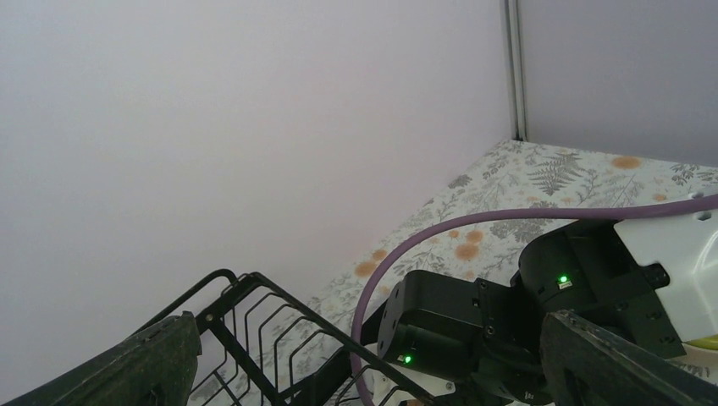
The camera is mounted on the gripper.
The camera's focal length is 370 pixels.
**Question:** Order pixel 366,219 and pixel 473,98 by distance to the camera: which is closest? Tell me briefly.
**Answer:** Going with pixel 366,219.

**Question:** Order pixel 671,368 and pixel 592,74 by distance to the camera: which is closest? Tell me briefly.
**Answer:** Going with pixel 671,368.

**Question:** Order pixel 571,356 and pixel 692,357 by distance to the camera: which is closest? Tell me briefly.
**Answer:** Going with pixel 571,356.

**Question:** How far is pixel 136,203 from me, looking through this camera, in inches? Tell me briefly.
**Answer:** Its depth is about 17.0 inches.

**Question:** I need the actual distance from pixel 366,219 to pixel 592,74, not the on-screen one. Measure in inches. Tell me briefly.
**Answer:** Best guess: 21.2 inches.

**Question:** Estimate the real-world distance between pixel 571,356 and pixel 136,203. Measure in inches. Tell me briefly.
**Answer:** They're about 18.5 inches apart.

